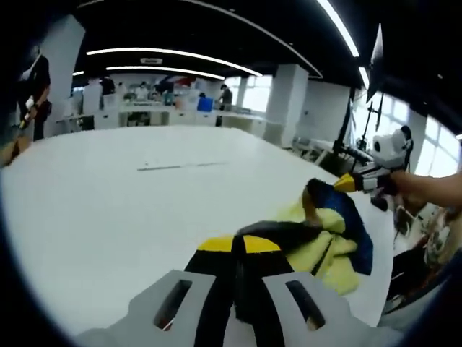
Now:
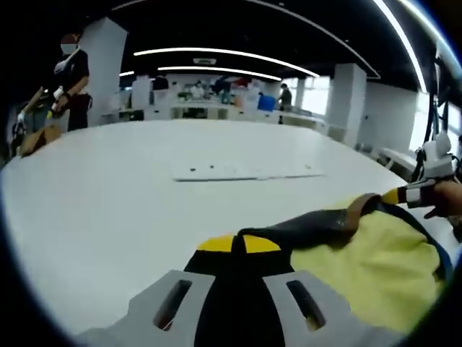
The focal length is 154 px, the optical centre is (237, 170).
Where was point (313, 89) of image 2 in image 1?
[255, 87]
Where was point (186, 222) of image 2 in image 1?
[147, 188]
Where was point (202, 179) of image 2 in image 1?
[152, 170]
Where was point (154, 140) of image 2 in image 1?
[116, 147]
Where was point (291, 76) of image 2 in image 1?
[234, 75]
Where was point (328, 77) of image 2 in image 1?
[270, 76]
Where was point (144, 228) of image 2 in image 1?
[127, 193]
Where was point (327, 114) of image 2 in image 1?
[267, 111]
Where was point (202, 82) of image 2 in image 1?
[146, 82]
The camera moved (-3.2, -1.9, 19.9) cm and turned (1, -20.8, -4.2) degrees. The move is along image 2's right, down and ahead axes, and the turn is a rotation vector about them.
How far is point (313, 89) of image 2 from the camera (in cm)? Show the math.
Match in image 1: (255, 87)
Lens distortion: too large to triangulate
Depth: about 421.5 cm
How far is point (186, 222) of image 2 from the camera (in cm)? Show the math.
Match in image 1: (147, 188)
Lens distortion: too large to triangulate
Depth: about 14.6 cm
